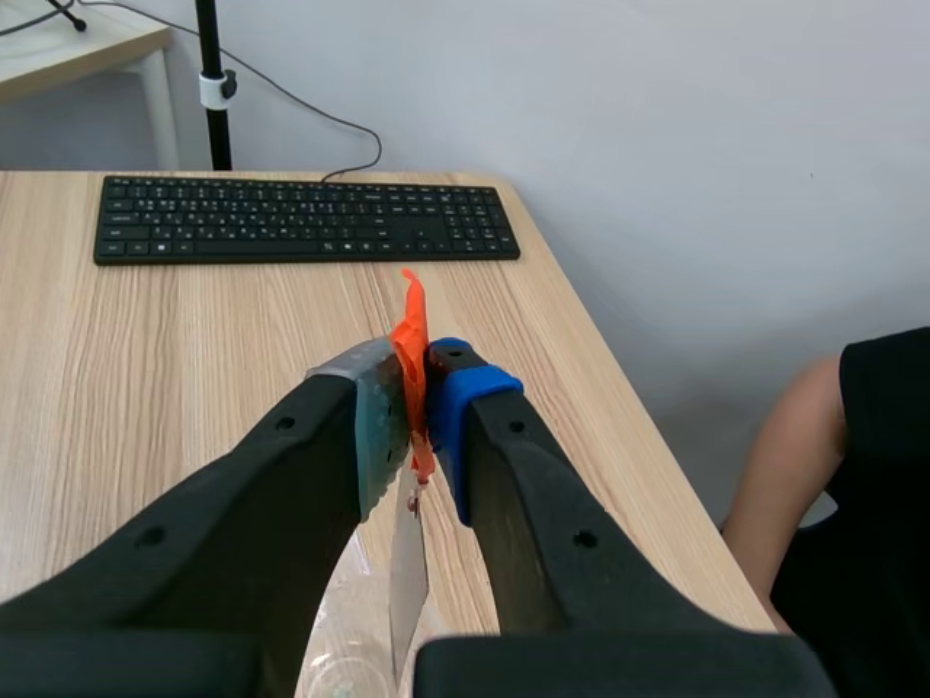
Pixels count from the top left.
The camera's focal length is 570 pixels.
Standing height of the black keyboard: 2.1cm
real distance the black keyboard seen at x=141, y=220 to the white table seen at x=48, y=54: 31.3cm
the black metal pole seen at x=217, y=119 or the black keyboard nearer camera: the black keyboard
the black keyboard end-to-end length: 40.7cm
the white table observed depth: 65.0cm
